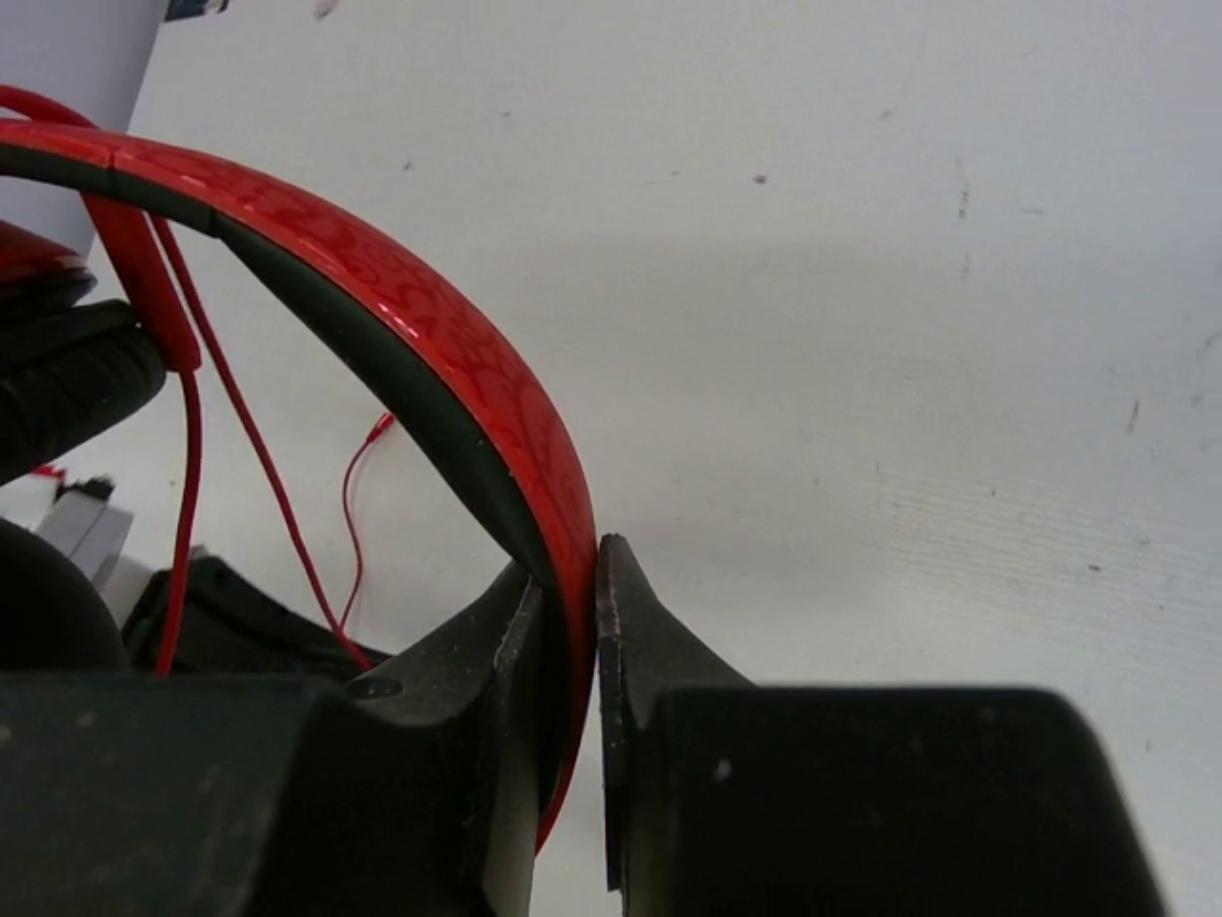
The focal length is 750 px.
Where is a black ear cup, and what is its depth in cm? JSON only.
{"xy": [79, 367], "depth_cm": 12.6}
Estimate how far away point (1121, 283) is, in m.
0.34
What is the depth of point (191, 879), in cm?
2.8
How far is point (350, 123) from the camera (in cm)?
61.1
